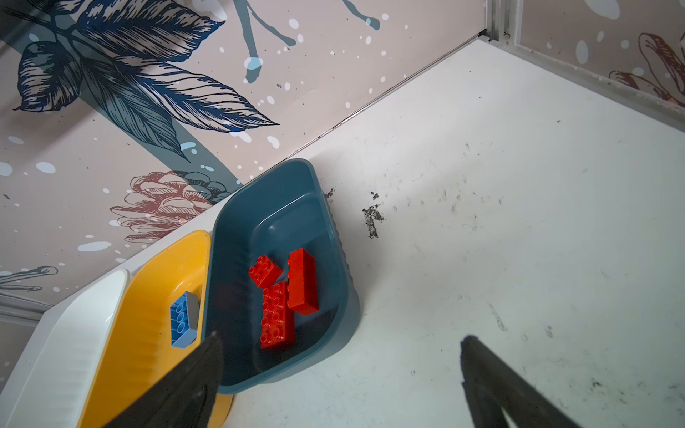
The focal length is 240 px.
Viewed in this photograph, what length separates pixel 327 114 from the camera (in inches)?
18.78

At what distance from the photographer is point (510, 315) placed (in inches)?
7.85

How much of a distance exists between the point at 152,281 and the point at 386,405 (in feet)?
1.241

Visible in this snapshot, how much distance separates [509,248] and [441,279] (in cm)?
6.7

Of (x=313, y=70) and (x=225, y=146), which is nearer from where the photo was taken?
(x=313, y=70)

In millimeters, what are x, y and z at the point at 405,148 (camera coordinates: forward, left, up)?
(348, -93, 84)

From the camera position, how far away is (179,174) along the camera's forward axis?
19.25 inches

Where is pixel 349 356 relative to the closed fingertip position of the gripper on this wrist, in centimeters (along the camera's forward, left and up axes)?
(14.2, -0.8, -8.4)

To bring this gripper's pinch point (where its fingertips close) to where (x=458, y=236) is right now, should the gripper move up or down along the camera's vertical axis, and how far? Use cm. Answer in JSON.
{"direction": "up", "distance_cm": 2.5}

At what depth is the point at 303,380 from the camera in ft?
0.800

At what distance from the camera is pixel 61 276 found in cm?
57.7

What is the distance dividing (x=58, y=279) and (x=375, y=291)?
31.31 inches

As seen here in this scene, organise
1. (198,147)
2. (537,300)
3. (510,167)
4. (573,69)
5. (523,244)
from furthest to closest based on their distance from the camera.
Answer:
(198,147) → (573,69) → (510,167) → (523,244) → (537,300)

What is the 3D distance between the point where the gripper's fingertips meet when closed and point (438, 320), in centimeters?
16.0

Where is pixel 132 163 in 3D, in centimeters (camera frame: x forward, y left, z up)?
(45.4, 39.6, 8.3)

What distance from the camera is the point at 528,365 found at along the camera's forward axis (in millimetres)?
180

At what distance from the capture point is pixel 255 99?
434mm

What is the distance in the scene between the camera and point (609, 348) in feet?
0.545

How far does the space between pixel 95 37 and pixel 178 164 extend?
0.199m

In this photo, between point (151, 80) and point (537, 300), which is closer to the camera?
point (537, 300)

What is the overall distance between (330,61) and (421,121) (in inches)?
7.58

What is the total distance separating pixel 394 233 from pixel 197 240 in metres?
0.287

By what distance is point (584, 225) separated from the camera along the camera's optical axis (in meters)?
0.209

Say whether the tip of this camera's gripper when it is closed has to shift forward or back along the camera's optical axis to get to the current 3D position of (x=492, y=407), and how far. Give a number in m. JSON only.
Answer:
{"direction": "back", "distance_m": 0.017}

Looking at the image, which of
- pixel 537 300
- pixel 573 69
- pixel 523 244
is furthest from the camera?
pixel 573 69

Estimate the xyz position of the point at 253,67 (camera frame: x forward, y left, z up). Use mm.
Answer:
(401, 148, 224)

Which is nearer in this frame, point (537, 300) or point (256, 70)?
point (537, 300)
